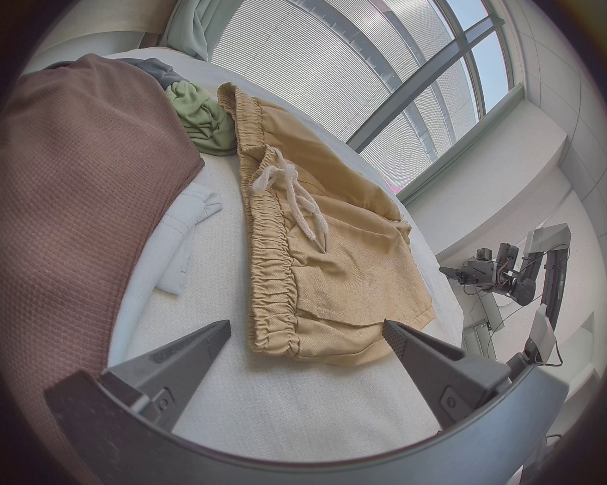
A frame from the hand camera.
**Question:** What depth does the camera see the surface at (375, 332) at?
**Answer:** It's about 0.125m away.

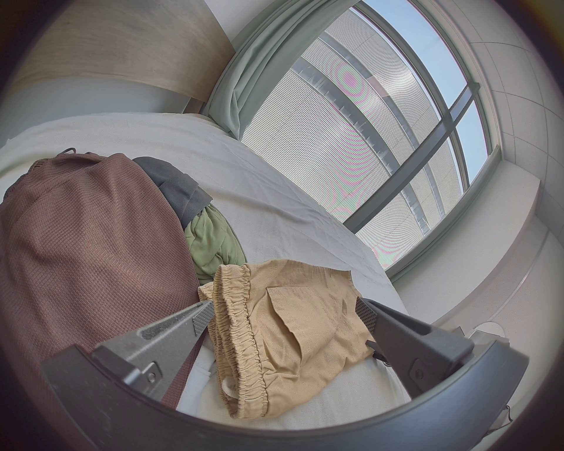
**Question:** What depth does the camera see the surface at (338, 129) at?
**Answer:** It's about 0.985m away.

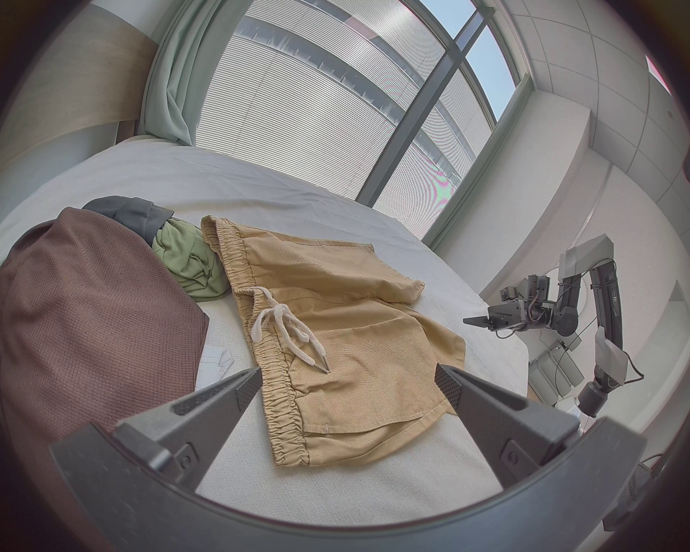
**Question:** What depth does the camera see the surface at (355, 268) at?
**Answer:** It's about 0.407m away.

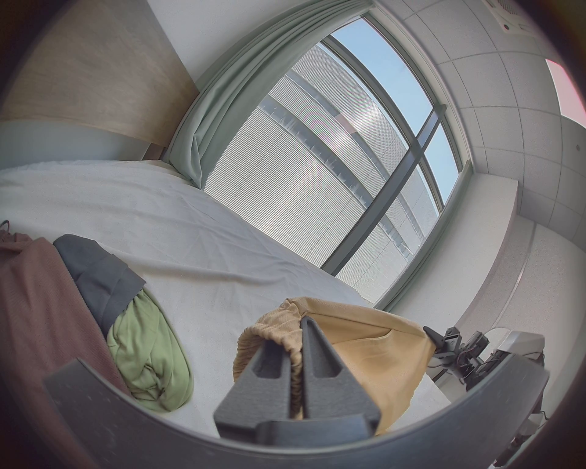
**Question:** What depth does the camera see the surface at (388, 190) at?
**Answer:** It's about 1.340m away.

